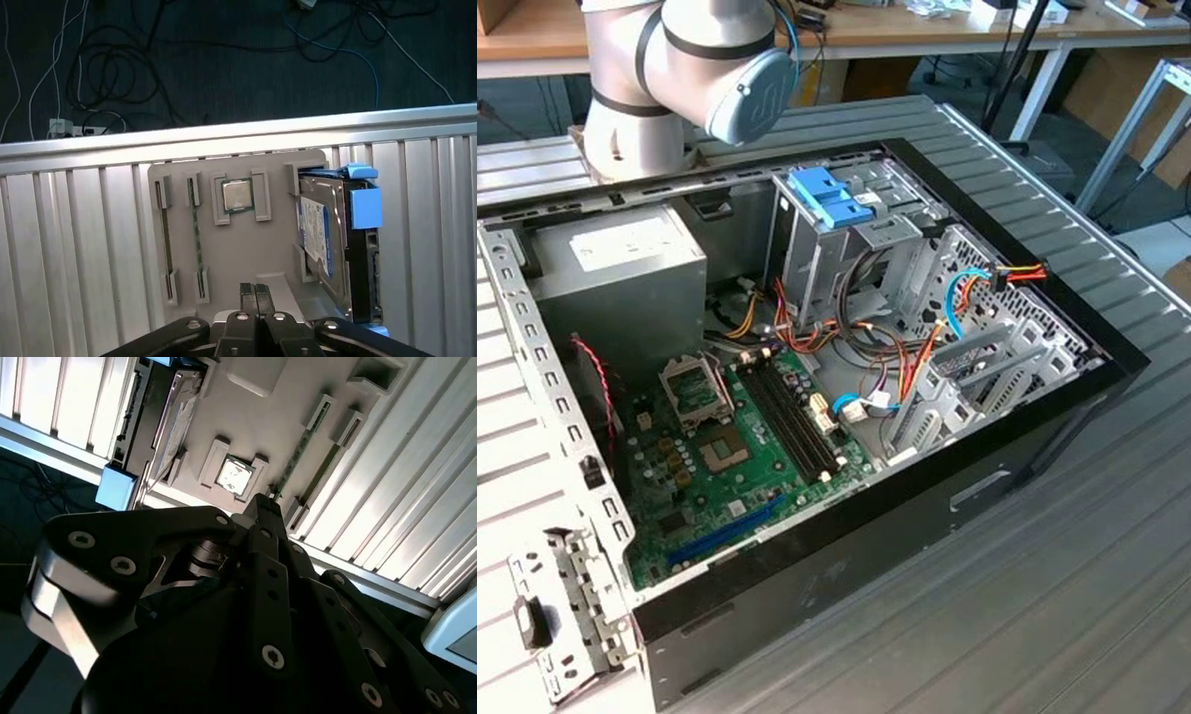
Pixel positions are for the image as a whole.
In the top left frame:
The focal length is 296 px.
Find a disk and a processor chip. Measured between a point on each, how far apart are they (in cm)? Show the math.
Disk: pixel (321, 236), depth ~ 25.1 cm
Processor chip: pixel (237, 194), depth ~ 33.6 cm
Offset in the image plane ~ 7.9 cm
Depth offset = 33.6 - 25.1 = 8.5 cm
Distance = sqrt(offset in the image plane**2 + depth offset**2) = sqrt(7.9**2 + 8.5**2) = 11.6 cm
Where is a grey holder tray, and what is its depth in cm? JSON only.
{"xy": [224, 260], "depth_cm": 34.9}
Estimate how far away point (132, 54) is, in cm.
116.8
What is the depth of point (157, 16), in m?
1.155
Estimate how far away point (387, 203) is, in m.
0.356
